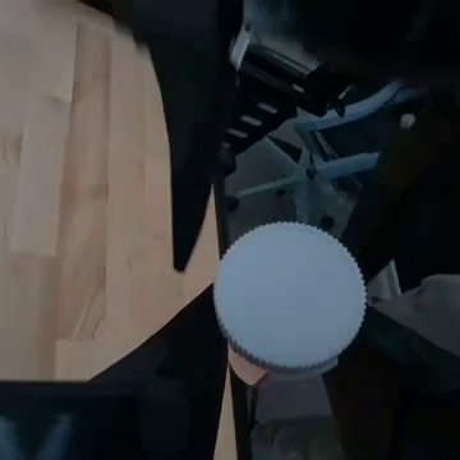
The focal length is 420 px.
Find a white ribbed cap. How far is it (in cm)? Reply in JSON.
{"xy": [290, 291], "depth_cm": 7.4}
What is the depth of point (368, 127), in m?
1.40
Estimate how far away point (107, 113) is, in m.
0.51
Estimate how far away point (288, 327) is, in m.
0.07
